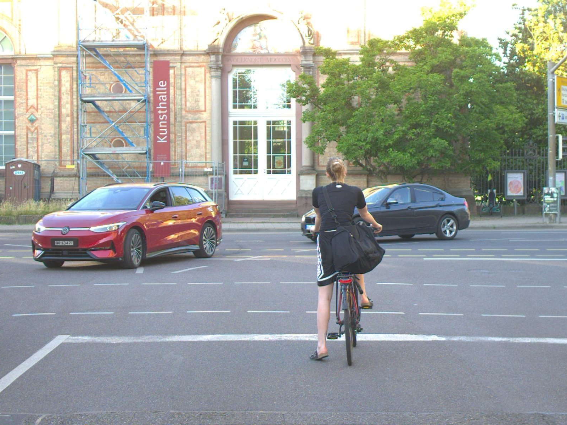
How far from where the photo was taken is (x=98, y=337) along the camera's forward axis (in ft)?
39.8

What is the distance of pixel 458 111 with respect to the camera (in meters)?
43.0

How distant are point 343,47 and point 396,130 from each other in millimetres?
6477

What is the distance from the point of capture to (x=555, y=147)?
50.2 metres

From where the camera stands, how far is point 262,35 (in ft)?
156

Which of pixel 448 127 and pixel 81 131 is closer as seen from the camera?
pixel 448 127

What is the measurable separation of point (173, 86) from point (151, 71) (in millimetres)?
3702

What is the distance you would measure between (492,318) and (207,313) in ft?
11.0

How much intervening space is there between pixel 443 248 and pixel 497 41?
19.4 metres

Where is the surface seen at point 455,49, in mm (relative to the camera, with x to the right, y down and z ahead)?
(6118, -5748, 43087)

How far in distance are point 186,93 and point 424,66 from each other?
9359 mm

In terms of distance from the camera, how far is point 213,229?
2408cm

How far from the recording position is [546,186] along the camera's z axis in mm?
52238

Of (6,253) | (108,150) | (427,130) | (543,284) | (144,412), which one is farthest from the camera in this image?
(108,150)

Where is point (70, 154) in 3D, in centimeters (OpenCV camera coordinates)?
(-837, -227, 4764)

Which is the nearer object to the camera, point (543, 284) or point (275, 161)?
point (543, 284)

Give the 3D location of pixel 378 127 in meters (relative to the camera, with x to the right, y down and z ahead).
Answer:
(3.33, -2.97, 42.61)

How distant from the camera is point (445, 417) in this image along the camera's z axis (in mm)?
8130

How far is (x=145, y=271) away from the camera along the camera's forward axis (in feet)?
69.7

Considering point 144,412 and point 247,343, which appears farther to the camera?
point 247,343

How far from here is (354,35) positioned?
47511 mm

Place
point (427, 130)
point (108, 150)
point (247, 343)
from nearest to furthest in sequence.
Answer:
1. point (247, 343)
2. point (427, 130)
3. point (108, 150)

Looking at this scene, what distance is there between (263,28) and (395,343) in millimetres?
37007
